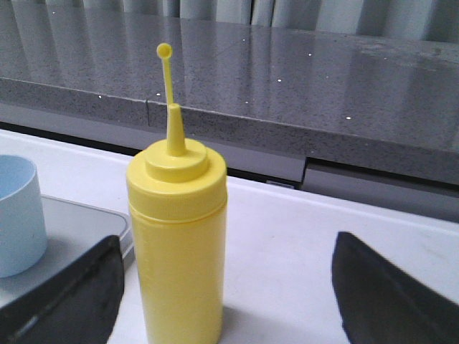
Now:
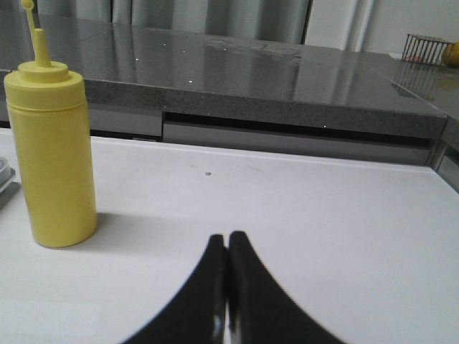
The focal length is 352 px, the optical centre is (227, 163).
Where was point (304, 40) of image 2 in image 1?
out of view
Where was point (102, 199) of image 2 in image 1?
[229, 281]
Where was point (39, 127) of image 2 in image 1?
[165, 240]
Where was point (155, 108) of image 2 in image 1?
[300, 153]
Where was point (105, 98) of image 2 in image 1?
[241, 136]
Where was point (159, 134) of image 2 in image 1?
[299, 179]
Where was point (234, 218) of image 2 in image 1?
out of view
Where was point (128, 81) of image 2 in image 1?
[269, 116]
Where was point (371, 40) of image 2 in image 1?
out of view
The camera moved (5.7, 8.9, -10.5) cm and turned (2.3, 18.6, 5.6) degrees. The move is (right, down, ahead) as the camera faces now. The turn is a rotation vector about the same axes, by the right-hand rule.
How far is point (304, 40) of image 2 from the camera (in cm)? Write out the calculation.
Match in image 1: out of view, so can't triangulate
Estimated depth: about 110.8 cm
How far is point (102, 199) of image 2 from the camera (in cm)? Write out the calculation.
Match in image 1: (229, 281)
Lens distortion: small
With the camera's turn undone = (229, 281) rotated by (-2.3, -18.6, -5.6) degrees = (123, 308)
Disparity in y = 308 - 199 = 109 px
Pixels from centre = 308 - 163 = 145 px
Depth = (focal length * move down - pixels from centre * move ahead) / disparity = (352 * 8.9 - 145 * (-10.5)) / 109 = (3132.8 - (-1522.5)) / 109 = 4655.3 / 109 = 42.7 cm
